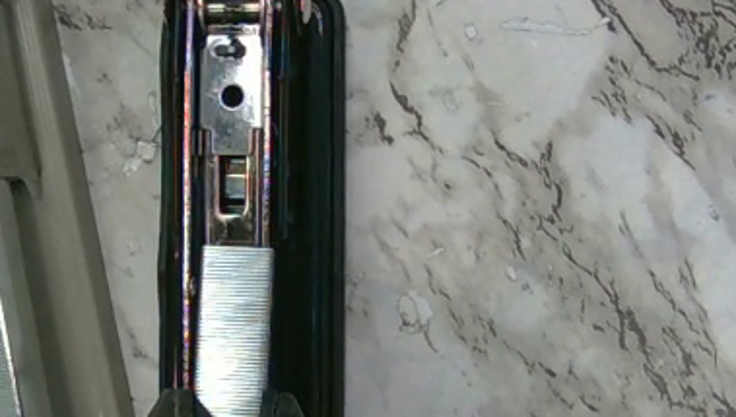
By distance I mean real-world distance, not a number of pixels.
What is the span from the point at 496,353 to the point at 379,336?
2.5 cm

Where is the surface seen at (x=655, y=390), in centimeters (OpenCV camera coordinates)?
(5.9, 3.8, 17.8)

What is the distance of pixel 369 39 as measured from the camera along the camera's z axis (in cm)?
17.8

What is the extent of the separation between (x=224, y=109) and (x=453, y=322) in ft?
0.22

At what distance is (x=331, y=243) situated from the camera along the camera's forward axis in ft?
0.56

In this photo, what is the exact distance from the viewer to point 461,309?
179 mm

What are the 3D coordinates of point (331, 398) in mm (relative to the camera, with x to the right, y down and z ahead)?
(-8, 39, 170)

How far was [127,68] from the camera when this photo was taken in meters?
0.18

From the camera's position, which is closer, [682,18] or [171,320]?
[171,320]

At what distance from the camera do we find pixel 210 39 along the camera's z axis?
6.06 inches

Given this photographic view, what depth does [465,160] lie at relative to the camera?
0.18 metres

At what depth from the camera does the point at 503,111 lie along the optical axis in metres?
0.18

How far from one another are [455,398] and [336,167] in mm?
55

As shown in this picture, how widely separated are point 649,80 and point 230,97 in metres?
0.08

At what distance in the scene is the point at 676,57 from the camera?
17.5cm

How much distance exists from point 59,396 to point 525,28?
122 mm

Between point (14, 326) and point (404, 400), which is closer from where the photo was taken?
point (14, 326)

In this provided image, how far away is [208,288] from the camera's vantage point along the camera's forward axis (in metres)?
0.14

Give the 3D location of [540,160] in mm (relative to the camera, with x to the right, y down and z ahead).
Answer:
(34, -9, 177)

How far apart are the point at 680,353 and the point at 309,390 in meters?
0.08
